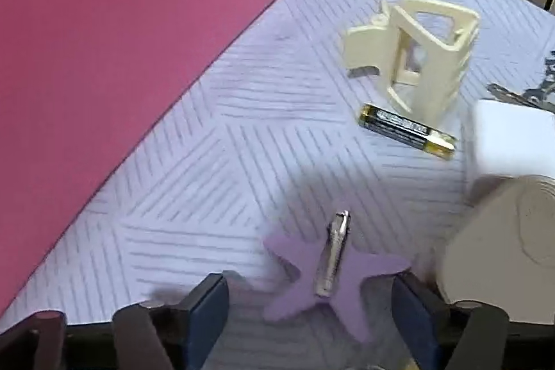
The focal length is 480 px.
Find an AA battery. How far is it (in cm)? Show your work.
Pixel: (405, 129)
Endpoints: (359, 112), (455, 151)
Size in the image = √((455 - 359)² + (151 - 112)²) = 104 px
Physical size ≈ 4.5 cm
Depth = focal length × physical size / size in the image = 480 × 4.5 / 104 = 20.8 cm
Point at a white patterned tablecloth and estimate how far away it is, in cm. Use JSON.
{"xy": [214, 168], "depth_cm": 20.1}
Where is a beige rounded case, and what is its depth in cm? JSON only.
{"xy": [539, 244], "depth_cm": 15.3}
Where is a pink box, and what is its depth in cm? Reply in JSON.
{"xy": [90, 39], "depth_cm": 14.9}
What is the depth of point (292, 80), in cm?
22.9
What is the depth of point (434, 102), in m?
0.199
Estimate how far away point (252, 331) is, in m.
0.163
